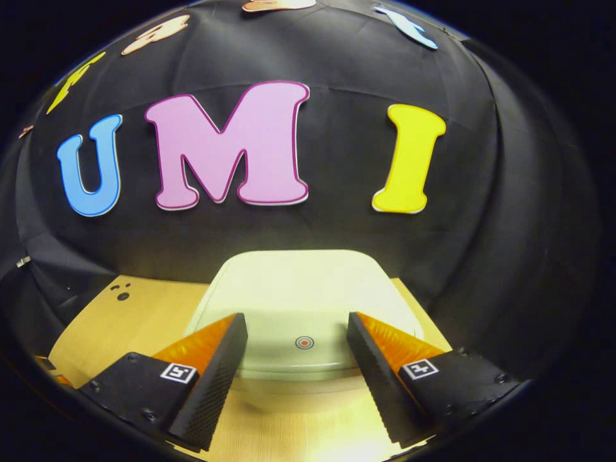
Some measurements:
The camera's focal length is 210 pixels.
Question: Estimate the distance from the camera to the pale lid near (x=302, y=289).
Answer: 19.8 centimetres

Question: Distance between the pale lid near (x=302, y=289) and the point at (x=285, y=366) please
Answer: 9.5 centimetres

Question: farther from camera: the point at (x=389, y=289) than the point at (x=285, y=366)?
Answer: Yes

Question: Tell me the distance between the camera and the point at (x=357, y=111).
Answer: 33.8 centimetres

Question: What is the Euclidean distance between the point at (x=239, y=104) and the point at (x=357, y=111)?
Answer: 22.9 centimetres

